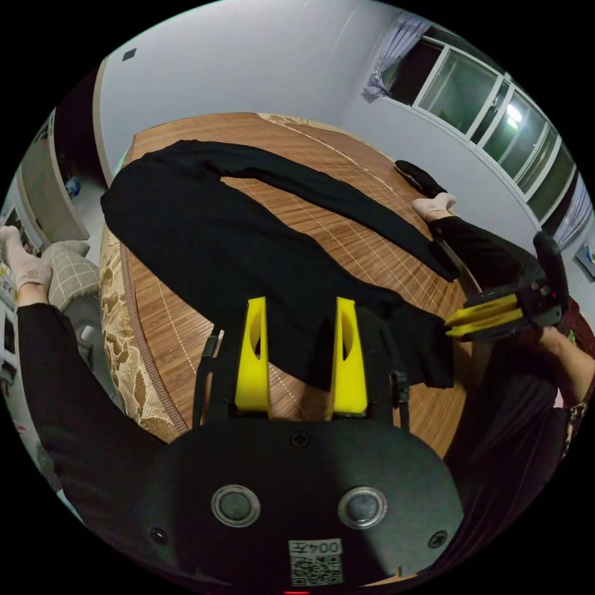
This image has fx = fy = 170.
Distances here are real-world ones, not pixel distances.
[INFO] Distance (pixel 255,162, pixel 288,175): 12.8 cm
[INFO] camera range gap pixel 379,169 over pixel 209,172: 41.0 cm
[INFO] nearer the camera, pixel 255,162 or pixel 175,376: pixel 175,376
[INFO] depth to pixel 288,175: 40.0 cm
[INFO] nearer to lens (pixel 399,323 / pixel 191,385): pixel 191,385
